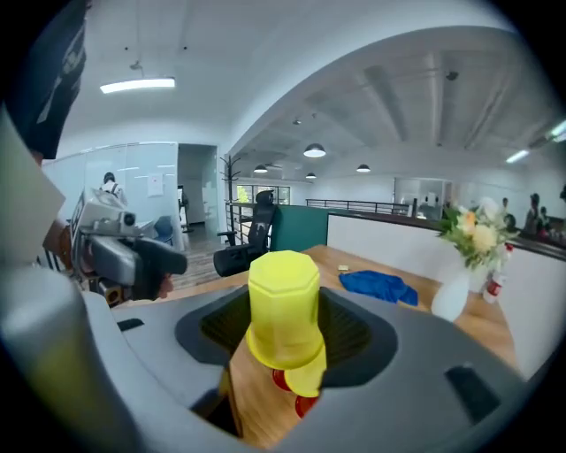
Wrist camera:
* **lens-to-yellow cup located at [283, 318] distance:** 0.07 meters
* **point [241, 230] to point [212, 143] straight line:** 2.03 meters
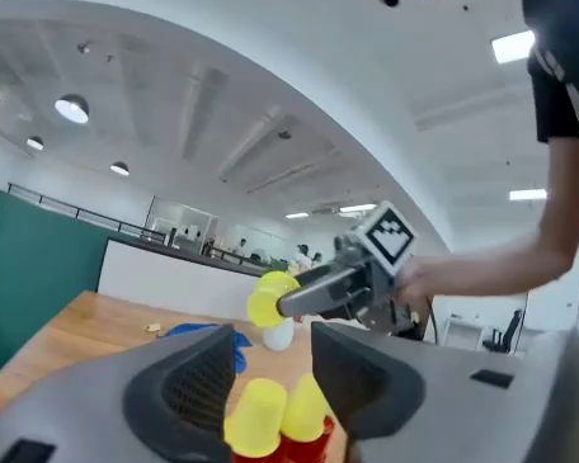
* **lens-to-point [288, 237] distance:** 6.05 meters
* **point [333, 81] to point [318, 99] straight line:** 0.37 meters
